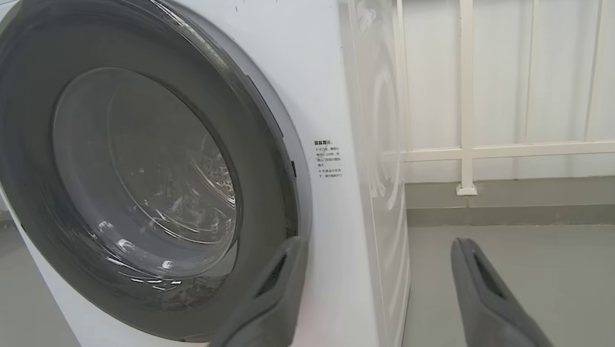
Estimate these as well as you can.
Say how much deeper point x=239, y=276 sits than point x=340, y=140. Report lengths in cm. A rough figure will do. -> approx. 8 cm
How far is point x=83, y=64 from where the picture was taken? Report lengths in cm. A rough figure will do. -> approx. 50 cm
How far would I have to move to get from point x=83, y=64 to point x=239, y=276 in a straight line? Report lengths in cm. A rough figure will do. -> approx. 33 cm
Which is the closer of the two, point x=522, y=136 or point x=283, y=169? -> point x=283, y=169
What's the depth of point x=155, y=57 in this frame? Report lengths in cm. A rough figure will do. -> approx. 45 cm
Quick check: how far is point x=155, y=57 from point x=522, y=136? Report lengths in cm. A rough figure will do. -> approx. 129 cm
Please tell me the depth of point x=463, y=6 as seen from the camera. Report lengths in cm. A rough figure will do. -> approx. 116 cm
